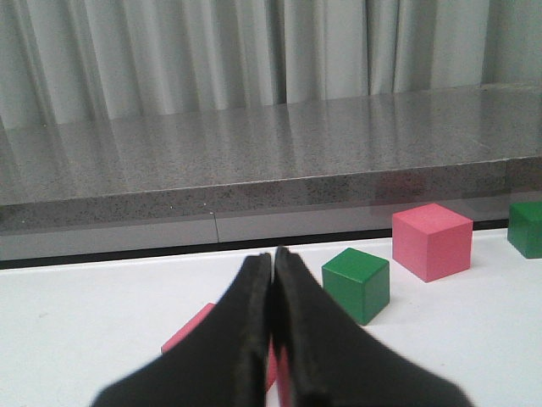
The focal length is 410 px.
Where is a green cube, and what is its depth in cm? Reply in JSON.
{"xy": [354, 275], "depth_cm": 39.5}
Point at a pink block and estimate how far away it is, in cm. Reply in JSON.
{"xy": [432, 235], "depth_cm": 43.8}
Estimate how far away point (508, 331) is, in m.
0.377
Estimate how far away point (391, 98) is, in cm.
101.1
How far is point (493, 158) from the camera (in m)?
0.520
